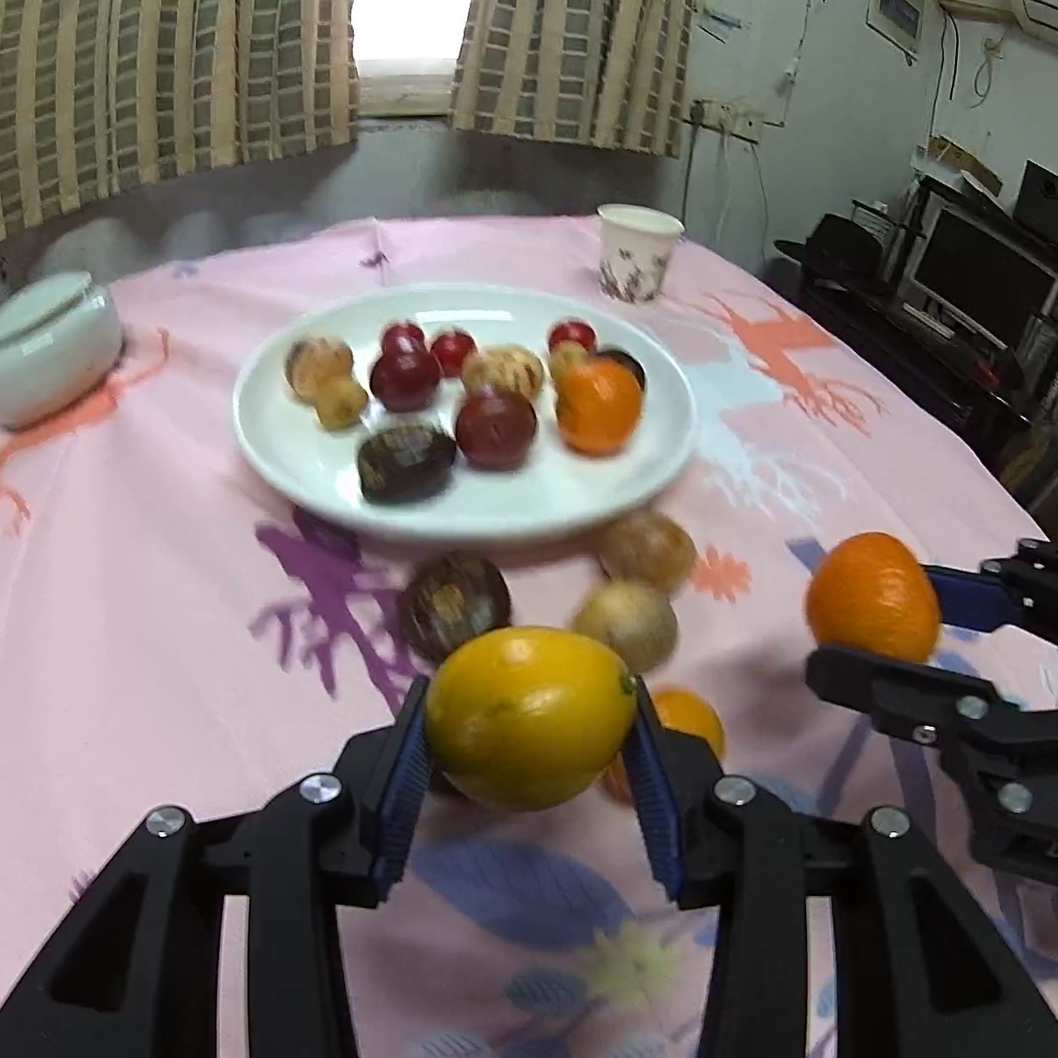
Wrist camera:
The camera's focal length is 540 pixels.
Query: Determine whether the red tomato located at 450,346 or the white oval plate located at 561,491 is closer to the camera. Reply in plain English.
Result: Should be the white oval plate.
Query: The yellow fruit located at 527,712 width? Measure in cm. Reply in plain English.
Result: About 4.2 centimeters.
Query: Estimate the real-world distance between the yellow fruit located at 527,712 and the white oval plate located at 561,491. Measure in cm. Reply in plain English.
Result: Around 17.5 centimeters, point to point.
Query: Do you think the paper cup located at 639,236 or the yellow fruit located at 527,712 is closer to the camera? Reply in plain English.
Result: It's the yellow fruit.
